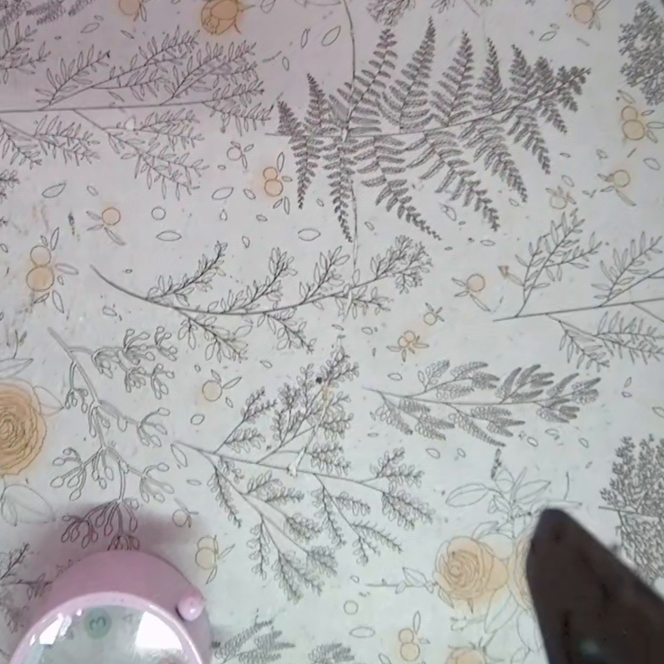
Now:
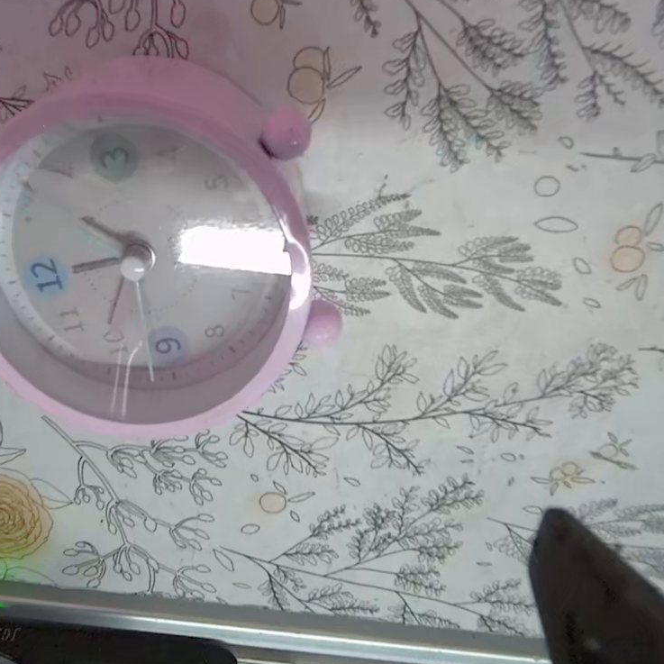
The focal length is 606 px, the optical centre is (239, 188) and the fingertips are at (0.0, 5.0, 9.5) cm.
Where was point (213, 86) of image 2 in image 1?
[154, 568]
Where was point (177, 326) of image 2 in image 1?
out of view
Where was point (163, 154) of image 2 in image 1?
[125, 618]
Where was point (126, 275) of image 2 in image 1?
out of view
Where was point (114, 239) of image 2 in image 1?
out of view
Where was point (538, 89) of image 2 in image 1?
[332, 549]
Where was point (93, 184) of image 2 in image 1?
[84, 641]
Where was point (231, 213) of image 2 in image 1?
[164, 652]
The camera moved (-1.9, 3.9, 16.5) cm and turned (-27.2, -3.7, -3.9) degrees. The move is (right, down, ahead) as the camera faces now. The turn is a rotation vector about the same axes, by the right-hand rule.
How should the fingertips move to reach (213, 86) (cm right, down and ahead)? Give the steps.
Match in image 1: (154, 568)
Lens distortion: small, but non-square pixels can throw off triangulation
Estimated depth ≈ 14.3 cm
Right of the camera ≈ -0.6 cm
Down from the camera ≈ -2.2 cm
From the fingertips = (right, down, depth) − fingertips = (-0.6, -2.2, 14.3) − (0.0, 5.0, 9.5) = (-0.6, -7.2, 4.8) cm
Would the fingertips close on that exact spot? no
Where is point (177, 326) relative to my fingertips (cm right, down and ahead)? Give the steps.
Match in image 1: out of view, so can't triangulate
Estimated depth ≈ 15.3 cm
Right of the camera ≈ -1.6 cm
Down from the camera ≈ 3.3 cm
From the fingertips = (right, down, depth) − fingertips = (-1.6, 3.3, 15.3) − (0.0, 5.0, 9.5) = (-1.6, -1.7, 5.8) cm
Would the fingertips close on that exact spot? no
